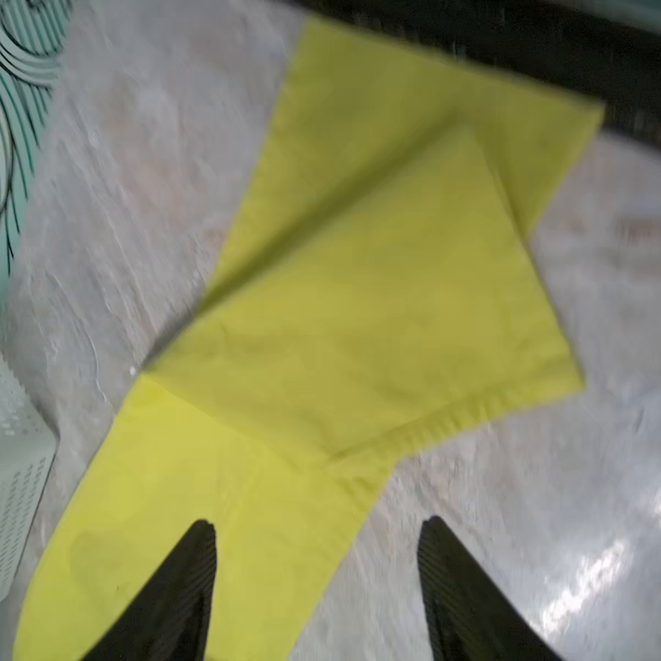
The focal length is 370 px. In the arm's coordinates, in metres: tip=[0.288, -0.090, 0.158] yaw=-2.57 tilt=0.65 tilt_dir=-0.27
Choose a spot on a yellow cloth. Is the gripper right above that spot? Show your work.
Yellow cloth: at (372, 286)
Spot straight below the gripper: (421, 416)
Gap right in the image ≈ -0.030 m
Gap up in the image ≈ 0.077 m
Image right, in the arm's axes = (cos(yaw), sin(yaw)) = (cos(-2.57), sin(-2.57)) = (-0.841, -0.541)
Image up, in the arm's axes = (-sin(yaw), cos(yaw)) = (0.541, -0.841)
Move = gap right * image right + gap up * image up = -0.030 * (-0.841, -0.541) + 0.077 * (0.541, -0.841) = (0.067, -0.049) m
Goal = tip + move = (0.288, -0.090) + (0.067, -0.049) = (0.355, -0.139) m
Distance to move = sqrt(0.067^2 + (-0.049)^2) = 0.083 m
Lined up (within 0.02 m)? 0.083 >= 0.02, so no
